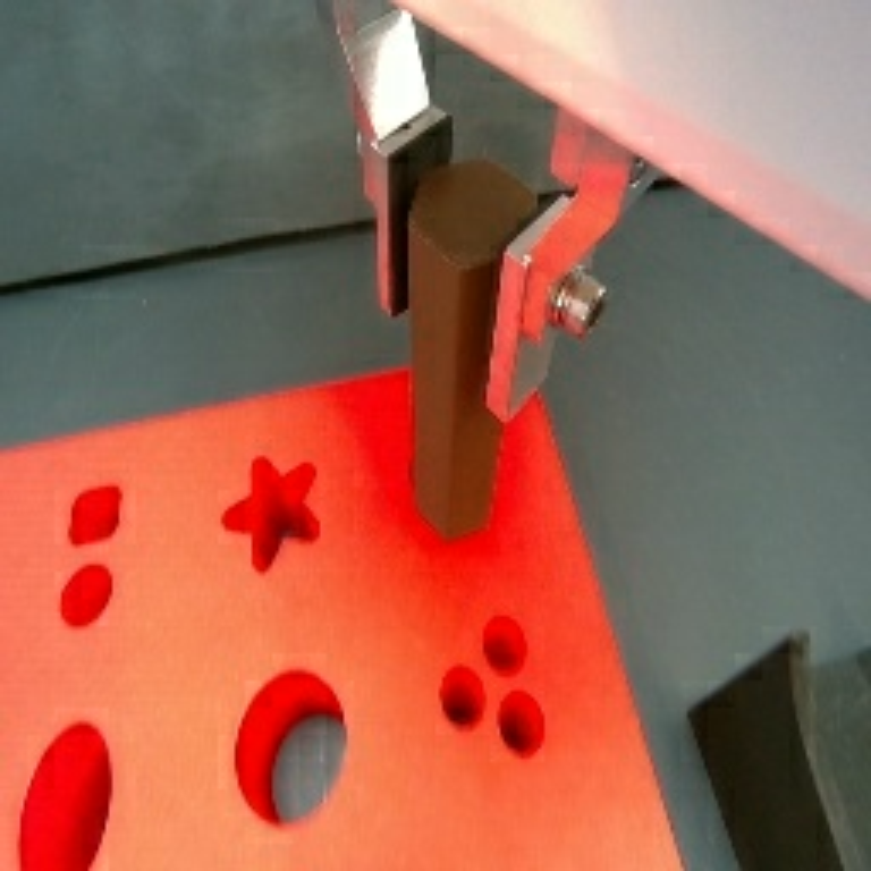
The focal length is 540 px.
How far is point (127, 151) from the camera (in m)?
0.311
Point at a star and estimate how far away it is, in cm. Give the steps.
Location: (277, 508)
Opposite edges: (226, 513), (311, 513)
Size in the image = 311 − 226 = 85 px
Actual size ≈ 3.3 cm
Distance from the camera = focal length × actual size ÷ size in the image = 540 × 3.3 ÷ 85 = 21.0 cm
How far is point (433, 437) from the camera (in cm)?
16.3
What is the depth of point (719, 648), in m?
0.234
